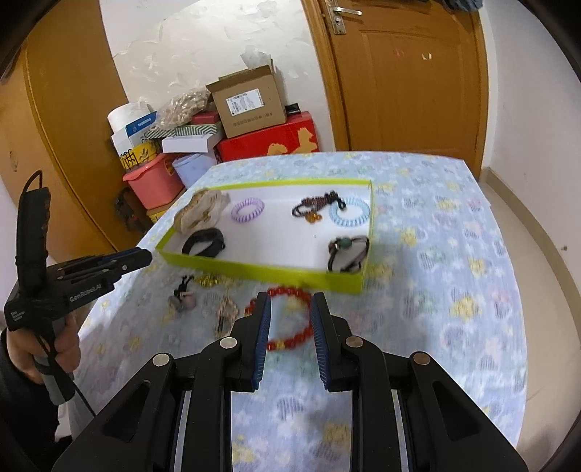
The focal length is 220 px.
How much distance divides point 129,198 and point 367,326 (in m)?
1.036

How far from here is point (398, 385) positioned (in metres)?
0.062

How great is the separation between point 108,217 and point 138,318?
0.749 meters

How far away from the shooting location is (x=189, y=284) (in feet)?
0.852

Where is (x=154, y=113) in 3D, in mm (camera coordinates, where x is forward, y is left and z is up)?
(797, 650, 627)

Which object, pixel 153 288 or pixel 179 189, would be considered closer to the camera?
pixel 153 288

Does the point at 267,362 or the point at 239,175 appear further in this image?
the point at 239,175

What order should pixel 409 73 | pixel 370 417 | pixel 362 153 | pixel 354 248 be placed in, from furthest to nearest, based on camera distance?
1. pixel 409 73
2. pixel 362 153
3. pixel 354 248
4. pixel 370 417

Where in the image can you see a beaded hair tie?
(183, 294)

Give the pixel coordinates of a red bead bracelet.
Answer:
(288, 343)

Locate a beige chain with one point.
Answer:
(226, 312)

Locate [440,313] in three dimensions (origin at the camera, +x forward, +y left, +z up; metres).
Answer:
(0.160, -0.135, -0.062)

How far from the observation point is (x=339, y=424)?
12.2 cm

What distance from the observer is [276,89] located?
2.212 ft

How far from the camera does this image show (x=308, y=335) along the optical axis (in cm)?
18.1

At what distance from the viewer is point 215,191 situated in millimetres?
331

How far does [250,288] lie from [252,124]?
743 millimetres

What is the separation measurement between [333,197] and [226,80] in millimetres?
674

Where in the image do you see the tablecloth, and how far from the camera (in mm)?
(454, 254), 195 mm

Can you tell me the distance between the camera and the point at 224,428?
41 millimetres

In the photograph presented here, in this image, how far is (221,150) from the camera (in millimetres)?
818
